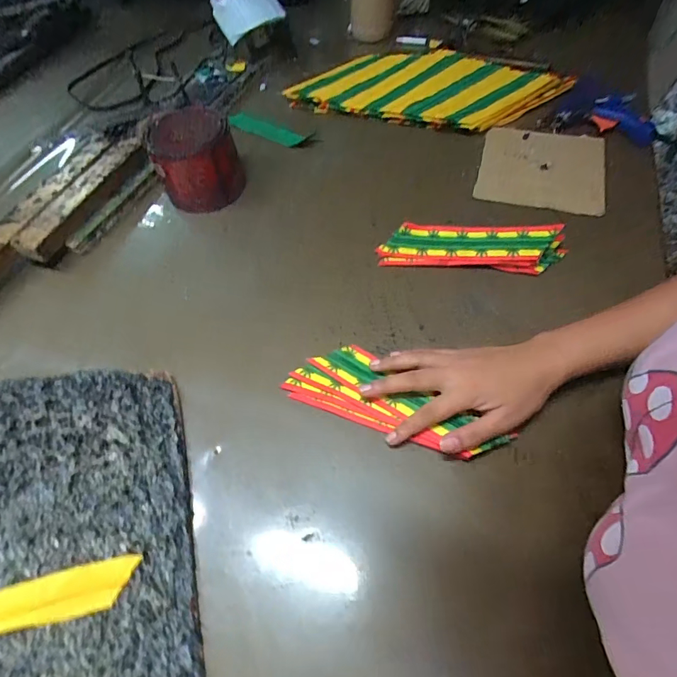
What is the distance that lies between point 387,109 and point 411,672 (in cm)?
70.0

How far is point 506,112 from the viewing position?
654mm

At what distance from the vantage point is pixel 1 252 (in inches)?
19.86

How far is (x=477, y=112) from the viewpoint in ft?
2.102

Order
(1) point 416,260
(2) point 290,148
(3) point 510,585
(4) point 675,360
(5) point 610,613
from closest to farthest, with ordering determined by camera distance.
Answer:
(5) point 610,613, (4) point 675,360, (3) point 510,585, (1) point 416,260, (2) point 290,148

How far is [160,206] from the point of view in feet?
1.860

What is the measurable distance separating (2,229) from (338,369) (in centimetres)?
44.7

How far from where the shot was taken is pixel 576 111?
2.098 feet

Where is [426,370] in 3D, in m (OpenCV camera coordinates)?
(0.080, 0.029, 0.392)

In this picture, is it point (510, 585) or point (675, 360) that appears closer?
point (675, 360)

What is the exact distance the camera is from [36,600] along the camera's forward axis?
297mm

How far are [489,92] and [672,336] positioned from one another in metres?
0.529

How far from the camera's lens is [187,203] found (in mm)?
579

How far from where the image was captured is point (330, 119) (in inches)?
26.50

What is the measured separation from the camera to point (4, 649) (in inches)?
10.99

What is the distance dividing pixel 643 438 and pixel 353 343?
25.5 cm

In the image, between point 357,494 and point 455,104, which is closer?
point 357,494

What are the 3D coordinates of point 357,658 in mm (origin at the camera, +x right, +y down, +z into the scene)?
(14, 238, 321)

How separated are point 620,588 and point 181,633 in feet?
0.937

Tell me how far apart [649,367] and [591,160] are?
40.0 cm

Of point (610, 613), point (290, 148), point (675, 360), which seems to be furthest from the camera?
point (290, 148)

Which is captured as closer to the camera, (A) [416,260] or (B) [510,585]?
(B) [510,585]

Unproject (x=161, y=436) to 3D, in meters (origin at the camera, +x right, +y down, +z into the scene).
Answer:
(-0.161, 0.090, 0.393)
